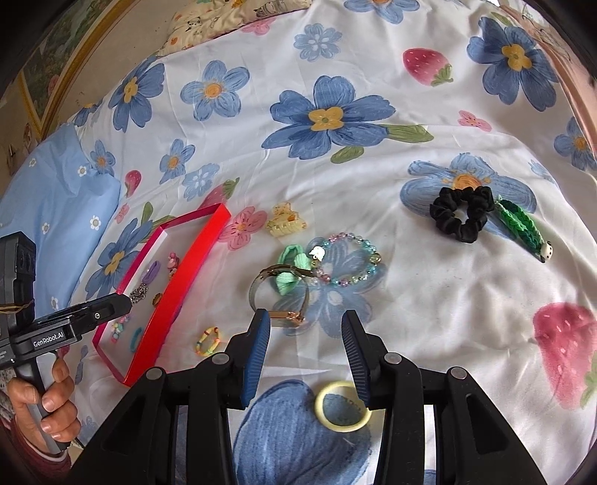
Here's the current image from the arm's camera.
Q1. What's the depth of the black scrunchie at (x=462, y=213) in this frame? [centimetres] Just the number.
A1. 18.6

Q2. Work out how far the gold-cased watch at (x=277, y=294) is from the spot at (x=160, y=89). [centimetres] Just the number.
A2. 62.8

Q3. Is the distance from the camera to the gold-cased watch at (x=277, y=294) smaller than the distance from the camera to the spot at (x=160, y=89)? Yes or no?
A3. Yes

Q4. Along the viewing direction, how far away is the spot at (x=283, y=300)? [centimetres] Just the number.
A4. 21.5

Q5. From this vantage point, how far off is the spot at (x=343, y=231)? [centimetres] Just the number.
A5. 24.0

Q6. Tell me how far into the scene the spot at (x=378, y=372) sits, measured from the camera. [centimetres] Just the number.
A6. 7.3

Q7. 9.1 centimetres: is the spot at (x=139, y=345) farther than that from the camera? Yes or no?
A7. Yes

